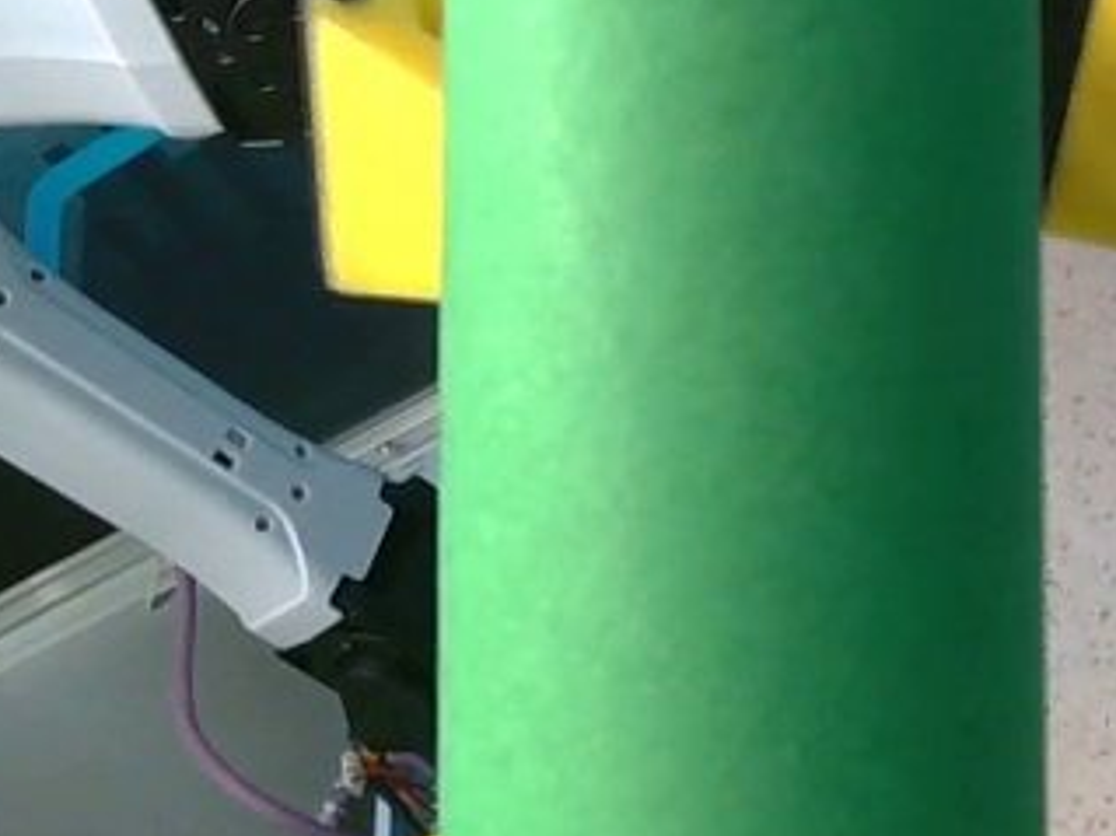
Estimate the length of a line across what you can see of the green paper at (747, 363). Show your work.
Real span ≈ 2.5 cm
Endpoints: (446, 363), (1037, 363)
Span in pixels = 1037 - 446 = 591 px
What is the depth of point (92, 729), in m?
0.815
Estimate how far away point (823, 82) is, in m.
0.054
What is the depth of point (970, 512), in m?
0.055
